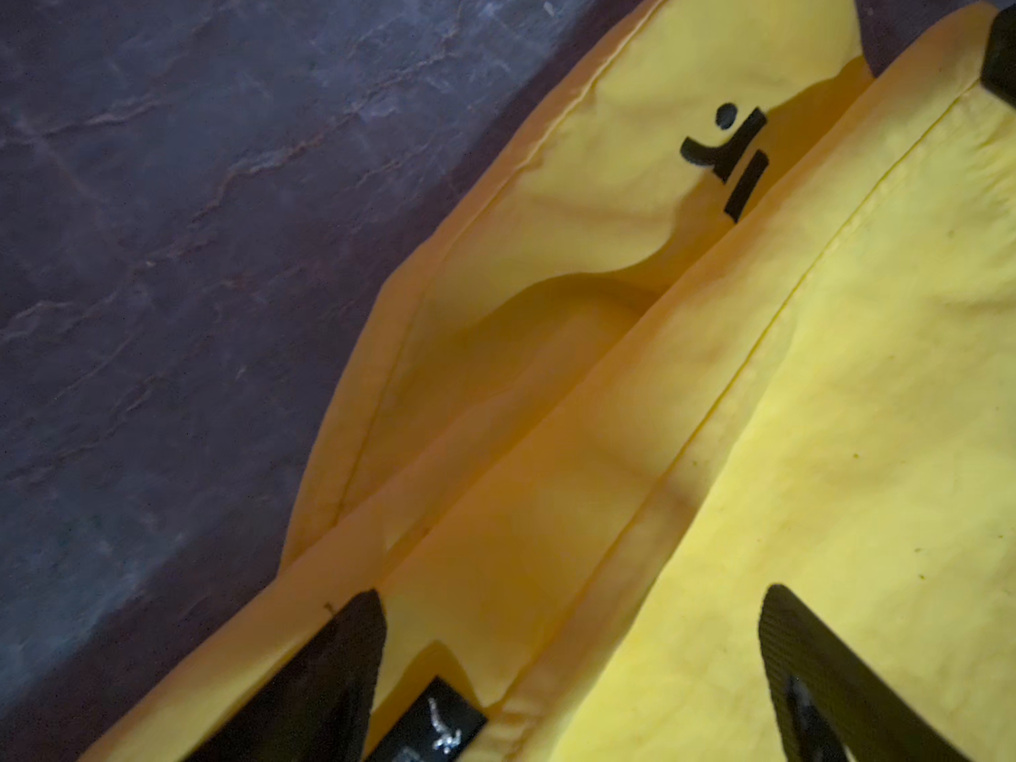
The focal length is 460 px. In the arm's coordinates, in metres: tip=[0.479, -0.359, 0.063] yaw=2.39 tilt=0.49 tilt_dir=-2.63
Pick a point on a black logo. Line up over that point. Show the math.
Black logo: pixel (727, 155)
Spot straight below the gripper: (542, 530)
Gap right in the image ≈ 0.052 m
Gap up in the image ≈ 0.105 m
Image right, in the arm's axes = (cos(yaw), sin(yaw)) = (cos(2.39), sin(2.39)) = (-0.731, 0.683)
Image up, in the arm's axes = (-sin(yaw), cos(yaw)) = (-0.683, -0.731)
Move = gap right × image right + gap up × image up = 0.052 × (-0.731, 0.683) + 0.105 × (-0.683, -0.731) = (-0.110, -0.041) m
Target = tip + move = (0.479, -0.359) + (-0.110, -0.041) = (0.369, -0.400) m
Length of the move = √((-0.110)² + (-0.041)²) = 0.117 m
Already lined up (within 0.02 m)? 0.117 ≥ 0.02, so no
